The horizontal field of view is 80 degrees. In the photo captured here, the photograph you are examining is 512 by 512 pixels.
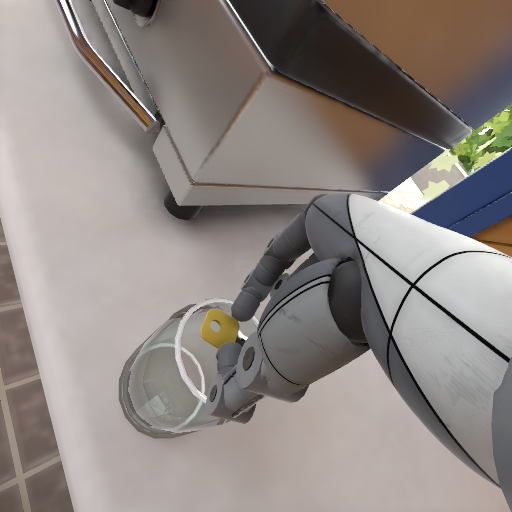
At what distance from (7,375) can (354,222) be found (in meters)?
0.990

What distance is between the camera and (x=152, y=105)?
0.335 m

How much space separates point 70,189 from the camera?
30.2 cm

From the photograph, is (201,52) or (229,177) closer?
(201,52)

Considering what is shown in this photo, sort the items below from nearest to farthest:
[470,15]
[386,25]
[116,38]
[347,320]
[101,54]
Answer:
[347,320], [386,25], [470,15], [116,38], [101,54]

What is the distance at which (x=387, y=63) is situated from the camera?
10.29 inches

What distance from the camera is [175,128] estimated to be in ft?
0.988

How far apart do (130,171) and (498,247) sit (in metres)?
0.763

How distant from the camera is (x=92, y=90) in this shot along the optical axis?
1.280ft

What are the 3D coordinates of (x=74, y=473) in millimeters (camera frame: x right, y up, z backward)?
(-123, -147, -207)

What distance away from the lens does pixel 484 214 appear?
67.5 centimetres

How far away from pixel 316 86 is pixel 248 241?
21.7cm

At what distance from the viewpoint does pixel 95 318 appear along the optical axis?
255 mm

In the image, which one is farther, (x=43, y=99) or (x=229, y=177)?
(x=43, y=99)

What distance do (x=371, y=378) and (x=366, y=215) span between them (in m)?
0.393

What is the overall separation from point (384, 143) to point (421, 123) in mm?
48

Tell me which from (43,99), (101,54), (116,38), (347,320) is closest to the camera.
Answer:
(347,320)

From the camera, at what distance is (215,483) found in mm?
245

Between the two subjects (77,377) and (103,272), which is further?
(103,272)

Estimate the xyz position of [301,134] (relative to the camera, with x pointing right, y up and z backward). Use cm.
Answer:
(4.5, 12.0, -30.2)

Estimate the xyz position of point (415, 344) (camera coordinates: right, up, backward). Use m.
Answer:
(0.031, -0.017, -0.060)

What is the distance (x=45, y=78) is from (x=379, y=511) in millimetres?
605

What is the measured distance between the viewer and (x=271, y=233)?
45.7 centimetres
